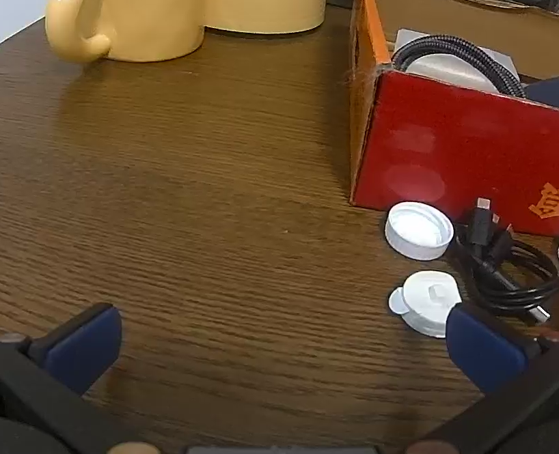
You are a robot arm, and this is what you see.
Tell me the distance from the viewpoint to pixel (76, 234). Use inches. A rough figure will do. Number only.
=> 8
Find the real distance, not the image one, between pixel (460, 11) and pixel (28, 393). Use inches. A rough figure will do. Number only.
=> 16
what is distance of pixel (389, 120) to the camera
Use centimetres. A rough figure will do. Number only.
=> 20
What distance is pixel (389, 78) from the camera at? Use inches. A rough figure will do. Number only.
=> 7
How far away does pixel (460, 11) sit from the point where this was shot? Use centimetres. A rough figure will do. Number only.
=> 37
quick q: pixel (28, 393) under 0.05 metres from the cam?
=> no
